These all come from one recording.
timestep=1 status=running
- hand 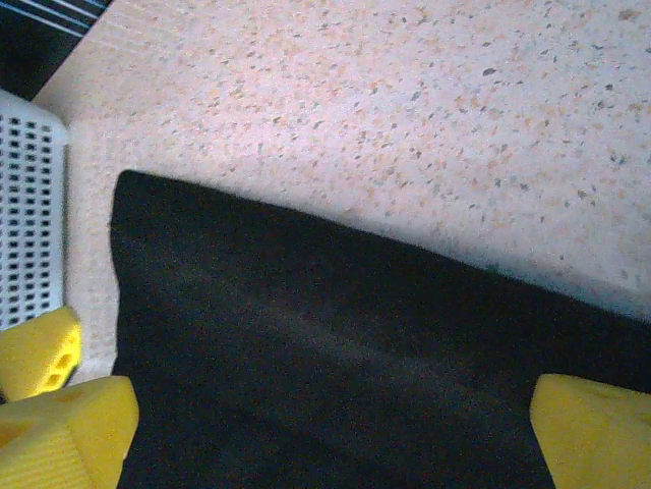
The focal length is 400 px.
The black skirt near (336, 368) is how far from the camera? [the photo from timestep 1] approximately 17.7 cm
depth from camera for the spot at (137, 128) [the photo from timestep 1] approximately 31.4 cm
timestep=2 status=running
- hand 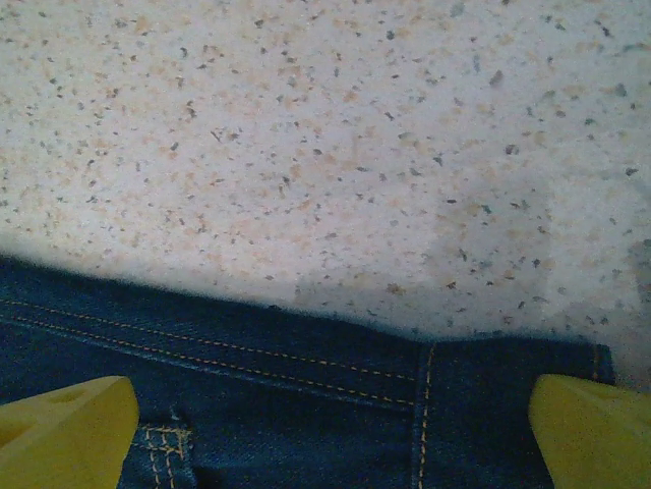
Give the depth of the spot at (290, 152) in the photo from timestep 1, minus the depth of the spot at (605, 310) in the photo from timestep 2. 11.0 cm
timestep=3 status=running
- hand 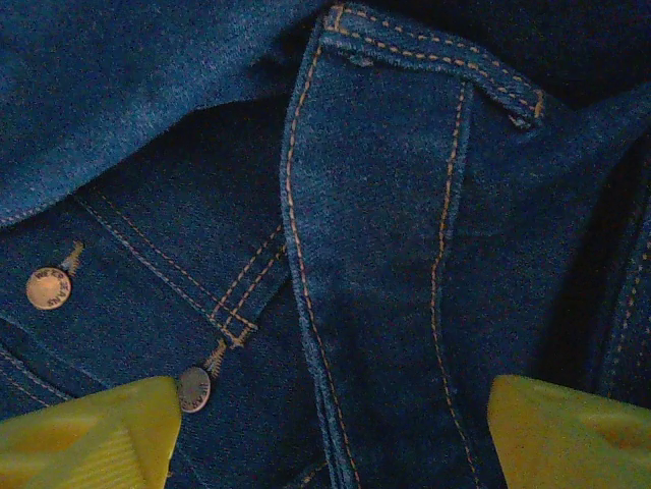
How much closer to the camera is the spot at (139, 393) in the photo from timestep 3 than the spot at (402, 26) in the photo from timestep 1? 8.3 cm
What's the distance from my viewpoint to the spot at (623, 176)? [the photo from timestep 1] approximately 11.7 cm
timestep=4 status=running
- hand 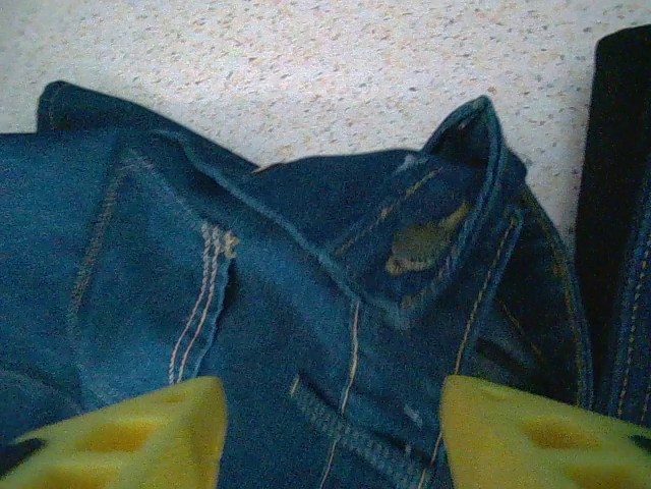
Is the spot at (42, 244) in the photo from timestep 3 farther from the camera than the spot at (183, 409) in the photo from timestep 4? yes
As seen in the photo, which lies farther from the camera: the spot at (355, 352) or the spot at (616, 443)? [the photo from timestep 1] the spot at (355, 352)
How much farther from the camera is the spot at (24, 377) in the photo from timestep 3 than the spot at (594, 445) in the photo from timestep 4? 9.6 cm
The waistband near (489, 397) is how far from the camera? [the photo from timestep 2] approximately 10.0 cm
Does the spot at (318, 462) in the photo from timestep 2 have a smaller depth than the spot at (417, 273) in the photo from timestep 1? yes
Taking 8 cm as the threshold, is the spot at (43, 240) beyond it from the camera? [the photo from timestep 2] yes
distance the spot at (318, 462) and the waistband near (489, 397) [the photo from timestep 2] approximately 5.5 cm
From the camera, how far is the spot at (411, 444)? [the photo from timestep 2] approximately 10.6 cm
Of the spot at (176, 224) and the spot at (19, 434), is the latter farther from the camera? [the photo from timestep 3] no
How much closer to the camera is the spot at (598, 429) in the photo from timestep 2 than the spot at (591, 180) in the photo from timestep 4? 8.5 cm
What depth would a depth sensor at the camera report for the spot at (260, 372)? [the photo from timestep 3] approximately 15.0 cm
